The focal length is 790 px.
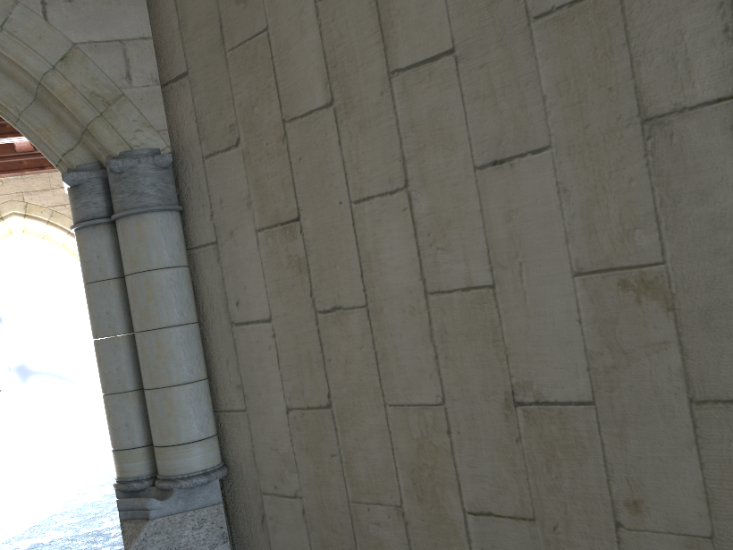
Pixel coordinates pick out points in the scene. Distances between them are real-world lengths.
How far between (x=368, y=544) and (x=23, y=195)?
6987 mm

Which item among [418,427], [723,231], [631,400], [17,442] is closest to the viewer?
[723,231]

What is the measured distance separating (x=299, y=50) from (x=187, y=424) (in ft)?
4.84

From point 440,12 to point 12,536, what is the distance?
12.8ft

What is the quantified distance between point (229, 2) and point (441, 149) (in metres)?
1.13

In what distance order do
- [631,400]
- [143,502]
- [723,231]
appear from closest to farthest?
1. [723,231]
2. [631,400]
3. [143,502]

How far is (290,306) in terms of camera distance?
9.46 feet

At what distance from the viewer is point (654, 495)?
2.01 m

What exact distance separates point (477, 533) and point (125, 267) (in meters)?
1.71

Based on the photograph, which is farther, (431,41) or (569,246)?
(431,41)

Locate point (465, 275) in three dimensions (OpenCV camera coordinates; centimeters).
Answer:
(29, 0, 235)

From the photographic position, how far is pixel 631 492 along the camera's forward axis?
2.05 m

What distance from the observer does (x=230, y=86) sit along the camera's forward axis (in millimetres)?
2996

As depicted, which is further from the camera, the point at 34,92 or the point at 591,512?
the point at 34,92

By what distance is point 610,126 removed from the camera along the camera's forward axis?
79.1 inches

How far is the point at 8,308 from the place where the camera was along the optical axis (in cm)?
996

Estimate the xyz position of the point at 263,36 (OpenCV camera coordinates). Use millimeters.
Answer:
(-368, -847, 2844)

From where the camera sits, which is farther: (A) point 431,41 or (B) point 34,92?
(B) point 34,92

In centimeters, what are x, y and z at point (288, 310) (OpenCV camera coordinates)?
(-29, 13, 289)

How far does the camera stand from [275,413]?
118 inches

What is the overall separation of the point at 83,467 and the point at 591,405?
5644 mm

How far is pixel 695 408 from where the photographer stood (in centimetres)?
193

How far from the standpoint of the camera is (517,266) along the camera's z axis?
2.22 m
